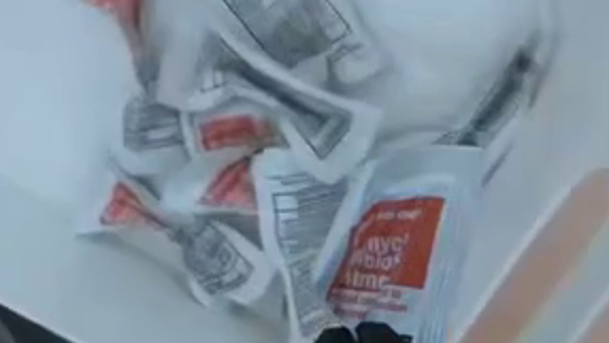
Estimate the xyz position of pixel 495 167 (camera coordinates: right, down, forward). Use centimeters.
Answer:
(5.1, -0.1, 18.7)

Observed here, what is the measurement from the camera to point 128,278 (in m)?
0.192

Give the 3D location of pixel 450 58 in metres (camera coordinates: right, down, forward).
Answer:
(0.038, -0.029, 0.183)

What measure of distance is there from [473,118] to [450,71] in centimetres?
1.4

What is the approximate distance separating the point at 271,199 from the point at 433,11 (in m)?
0.063

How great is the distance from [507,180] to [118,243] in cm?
11.1

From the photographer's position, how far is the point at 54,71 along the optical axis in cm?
18.8

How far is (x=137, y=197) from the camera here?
0.190 m

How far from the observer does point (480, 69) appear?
0.183 metres

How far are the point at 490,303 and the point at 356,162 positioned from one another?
63mm

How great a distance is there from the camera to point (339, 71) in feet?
0.596

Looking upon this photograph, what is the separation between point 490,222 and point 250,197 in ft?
0.222

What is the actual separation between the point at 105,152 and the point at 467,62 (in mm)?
101

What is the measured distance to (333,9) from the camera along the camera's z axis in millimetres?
180

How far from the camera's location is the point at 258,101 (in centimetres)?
17.8

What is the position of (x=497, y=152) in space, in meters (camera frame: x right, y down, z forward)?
(0.051, -0.005, 0.185)

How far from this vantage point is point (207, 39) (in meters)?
0.178

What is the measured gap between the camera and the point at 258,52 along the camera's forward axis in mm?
180
